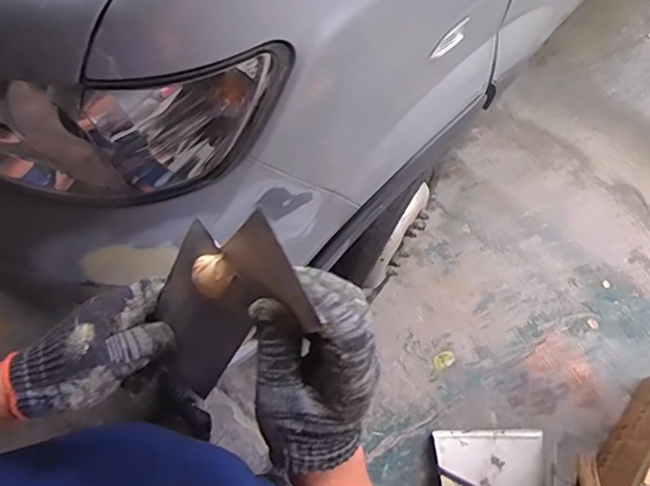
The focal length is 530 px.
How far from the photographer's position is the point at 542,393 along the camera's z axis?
63.27 inches

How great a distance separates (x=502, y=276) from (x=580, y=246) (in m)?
0.304

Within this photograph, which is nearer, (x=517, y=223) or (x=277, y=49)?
(x=277, y=49)

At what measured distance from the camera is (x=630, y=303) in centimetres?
171.2

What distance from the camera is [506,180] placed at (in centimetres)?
182.1

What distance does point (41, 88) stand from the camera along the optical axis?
504mm

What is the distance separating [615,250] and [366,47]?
1.440m

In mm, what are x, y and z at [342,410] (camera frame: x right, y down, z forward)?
(10, 98, 308)

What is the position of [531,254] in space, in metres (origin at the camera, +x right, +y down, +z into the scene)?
(0.679, 0.038, 1.736)

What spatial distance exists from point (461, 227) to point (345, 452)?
147.3 cm

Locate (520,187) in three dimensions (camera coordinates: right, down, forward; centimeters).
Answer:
(67.3, -19.0, 182.1)

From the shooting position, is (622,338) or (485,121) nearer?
(622,338)

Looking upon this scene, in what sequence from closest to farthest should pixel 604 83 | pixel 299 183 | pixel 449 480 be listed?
pixel 299 183 → pixel 449 480 → pixel 604 83

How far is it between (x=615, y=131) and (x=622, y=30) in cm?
47.6

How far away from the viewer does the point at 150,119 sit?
54.2cm

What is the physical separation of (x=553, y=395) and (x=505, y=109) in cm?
104.9

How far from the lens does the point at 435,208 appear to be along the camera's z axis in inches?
68.71

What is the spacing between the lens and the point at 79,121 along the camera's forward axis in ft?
1.688

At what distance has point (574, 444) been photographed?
156.9 centimetres

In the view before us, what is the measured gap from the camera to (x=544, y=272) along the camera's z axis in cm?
172.1

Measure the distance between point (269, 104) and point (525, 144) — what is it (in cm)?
161.4

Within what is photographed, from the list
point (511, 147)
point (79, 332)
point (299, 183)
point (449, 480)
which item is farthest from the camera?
point (511, 147)

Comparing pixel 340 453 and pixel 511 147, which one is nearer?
pixel 340 453
